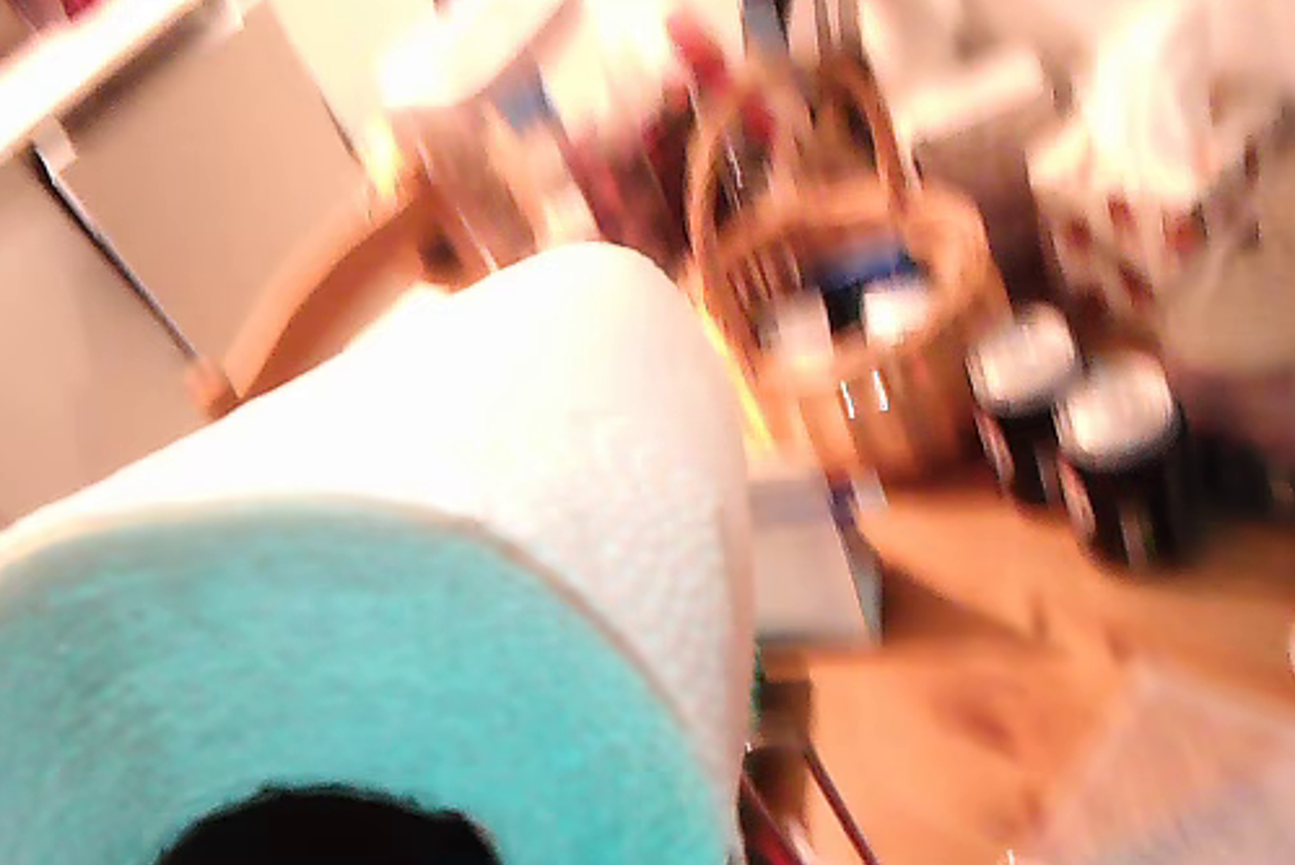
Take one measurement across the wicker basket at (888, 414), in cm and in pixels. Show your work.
Actual span ≈ 18.2 cm
Edges: (727, 336), (969, 206)
Span in the image = √((969 - 727)² + (336 - 206)²) = 275 px
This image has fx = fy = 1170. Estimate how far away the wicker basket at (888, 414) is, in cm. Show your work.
Distance = focal length · actual span / span in the image = 1170 · 18.2 / 275 = 77.4 cm
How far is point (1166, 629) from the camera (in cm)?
65.4
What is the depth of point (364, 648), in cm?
9.5
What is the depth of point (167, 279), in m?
2.154
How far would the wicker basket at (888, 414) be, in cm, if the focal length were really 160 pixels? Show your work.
Distance = focal length · actual span / span in the image = 160 · 18.2 / 275 = 10.6 cm
